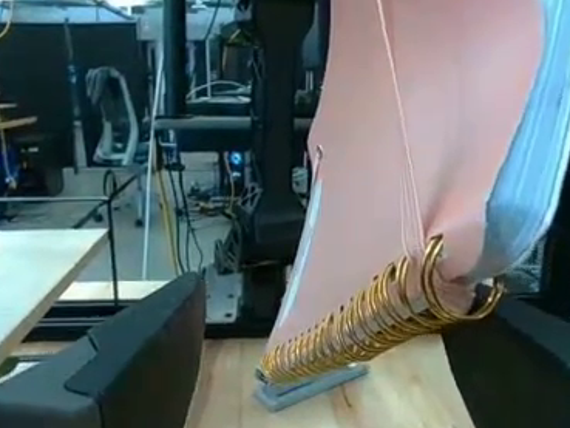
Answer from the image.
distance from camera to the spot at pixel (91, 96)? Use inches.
137.1
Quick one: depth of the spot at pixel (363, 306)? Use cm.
11.6
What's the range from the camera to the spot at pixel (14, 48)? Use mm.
3504
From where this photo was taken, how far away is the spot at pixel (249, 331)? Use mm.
591
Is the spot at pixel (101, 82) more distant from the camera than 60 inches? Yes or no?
yes
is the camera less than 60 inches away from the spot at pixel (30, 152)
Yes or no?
no
